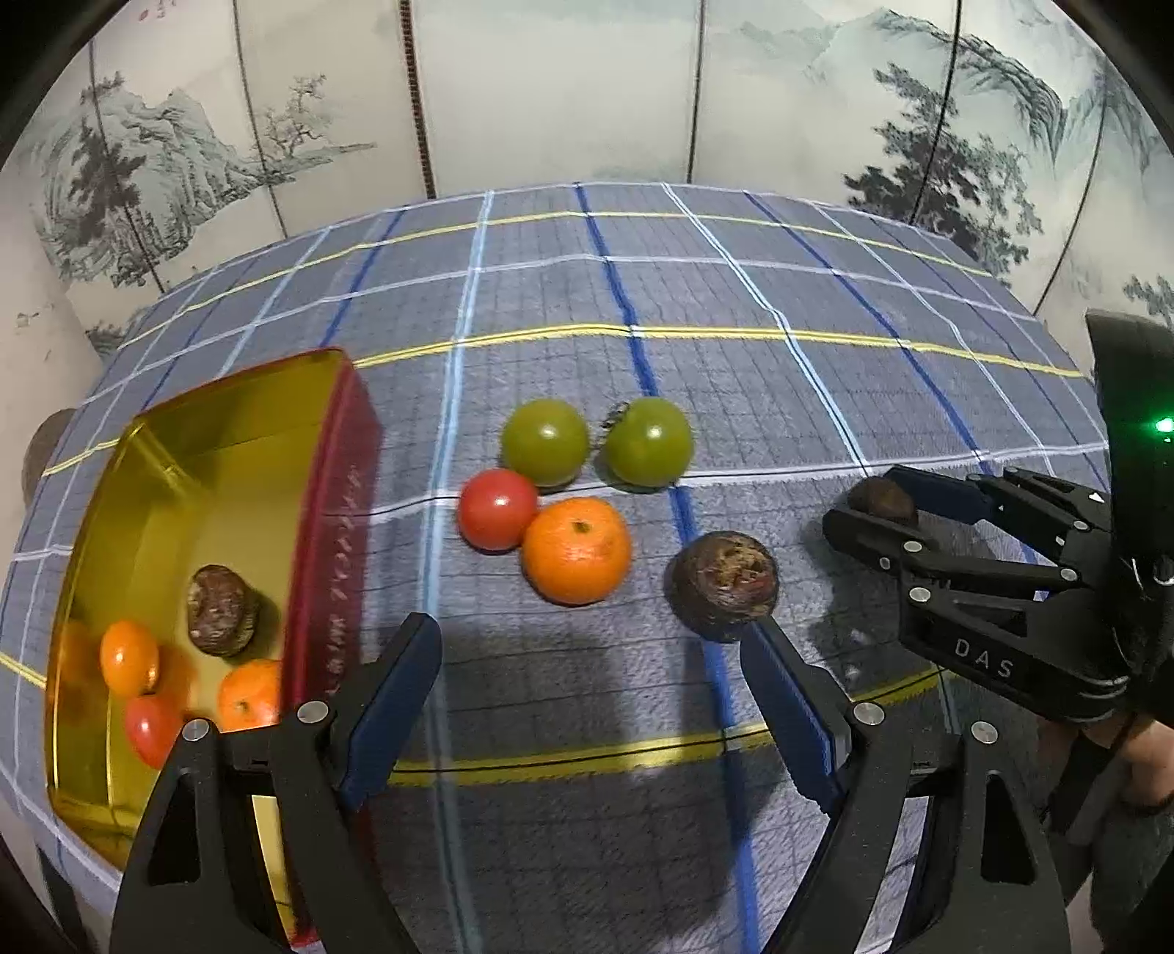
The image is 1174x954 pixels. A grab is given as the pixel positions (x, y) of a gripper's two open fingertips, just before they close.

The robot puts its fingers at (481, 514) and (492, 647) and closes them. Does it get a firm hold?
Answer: No

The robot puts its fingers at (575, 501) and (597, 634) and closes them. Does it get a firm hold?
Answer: Yes

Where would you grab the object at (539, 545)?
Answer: [[497, 568], [657, 558]]

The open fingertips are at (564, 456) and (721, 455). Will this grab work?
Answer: Yes

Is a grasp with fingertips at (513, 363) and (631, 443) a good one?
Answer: No

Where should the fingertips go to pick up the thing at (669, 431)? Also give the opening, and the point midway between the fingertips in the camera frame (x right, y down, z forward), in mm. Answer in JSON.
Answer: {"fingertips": [[586, 437], [703, 484]], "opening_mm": 55, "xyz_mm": [24, -16, 190]}

